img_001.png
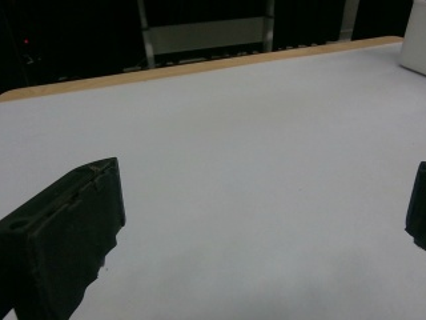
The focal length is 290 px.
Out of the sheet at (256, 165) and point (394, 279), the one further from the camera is the sheet at (256, 165).
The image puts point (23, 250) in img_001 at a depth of 57 mm.
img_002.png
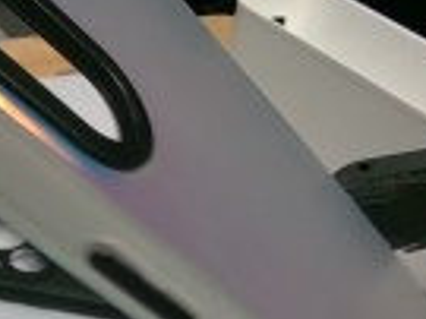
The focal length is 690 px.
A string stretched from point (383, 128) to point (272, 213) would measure 275 mm.
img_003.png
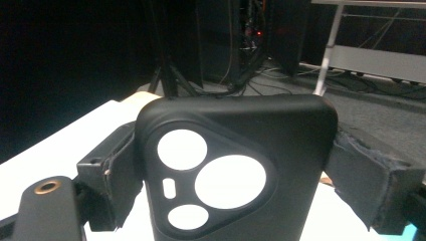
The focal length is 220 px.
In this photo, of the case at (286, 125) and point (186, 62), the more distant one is point (186, 62).
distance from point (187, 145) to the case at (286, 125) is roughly 36 mm
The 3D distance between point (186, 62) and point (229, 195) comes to 1521 mm.
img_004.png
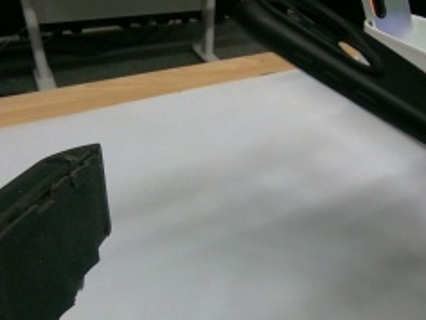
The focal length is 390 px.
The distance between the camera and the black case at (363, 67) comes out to 142 mm.
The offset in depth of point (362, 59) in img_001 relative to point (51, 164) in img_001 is 194 mm.
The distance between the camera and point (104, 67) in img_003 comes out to 1233 mm.
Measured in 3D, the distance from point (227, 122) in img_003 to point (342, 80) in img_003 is 2069 mm.
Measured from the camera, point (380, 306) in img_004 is 247 mm away.
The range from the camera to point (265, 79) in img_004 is 493 mm.
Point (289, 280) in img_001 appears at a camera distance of 168 mm.
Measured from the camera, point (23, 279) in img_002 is 309 mm away.
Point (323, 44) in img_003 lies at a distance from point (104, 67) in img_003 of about 1625 mm.
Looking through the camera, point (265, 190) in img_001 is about 230 mm away.
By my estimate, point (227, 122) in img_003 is 76 mm from the camera.
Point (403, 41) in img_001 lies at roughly 412 mm from the camera.
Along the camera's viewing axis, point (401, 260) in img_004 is 277 mm out.
